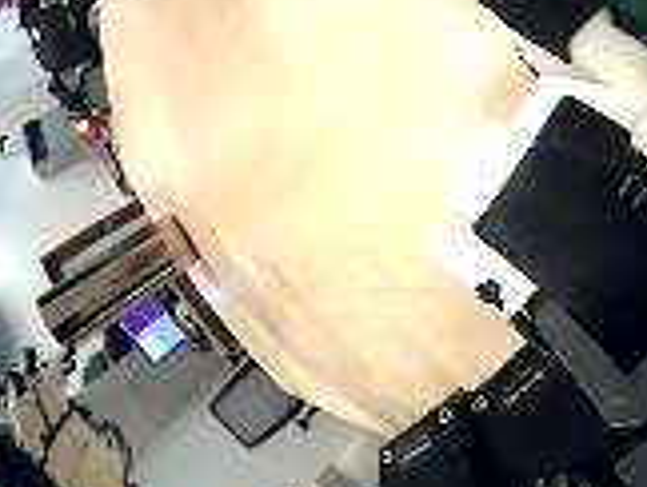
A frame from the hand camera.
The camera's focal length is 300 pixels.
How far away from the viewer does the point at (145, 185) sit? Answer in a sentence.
It's about 58 centimeters away.
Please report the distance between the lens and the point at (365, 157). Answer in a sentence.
It's roughly 12 centimeters from the lens.
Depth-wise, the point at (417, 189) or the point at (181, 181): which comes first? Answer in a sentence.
The point at (417, 189) is closer.
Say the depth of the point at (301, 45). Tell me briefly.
Roughly 11 centimeters.
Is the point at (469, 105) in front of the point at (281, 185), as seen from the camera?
yes
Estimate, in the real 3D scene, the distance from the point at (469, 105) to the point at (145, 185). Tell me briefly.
Best guess: 66 centimeters.
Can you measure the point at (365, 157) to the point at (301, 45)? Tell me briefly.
Approximately 6 centimeters.
